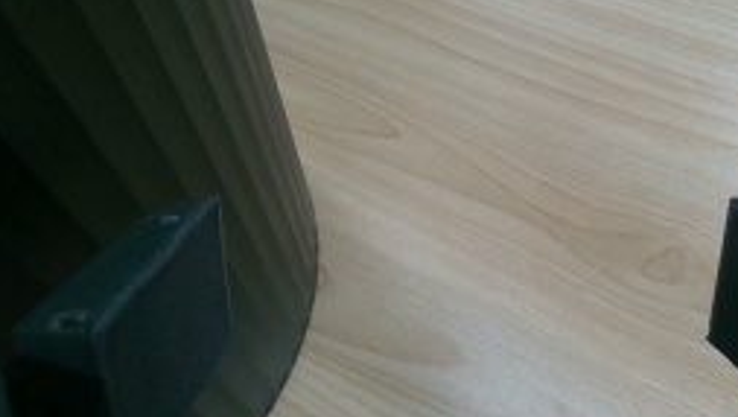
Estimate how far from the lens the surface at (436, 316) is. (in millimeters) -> It's about 193 mm away.
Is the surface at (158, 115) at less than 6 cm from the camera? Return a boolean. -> false
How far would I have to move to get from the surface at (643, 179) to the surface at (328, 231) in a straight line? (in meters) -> I'd say 0.109 m.
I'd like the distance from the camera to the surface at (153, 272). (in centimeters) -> About 7.5 cm from the camera.
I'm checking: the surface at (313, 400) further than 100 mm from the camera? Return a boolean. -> true
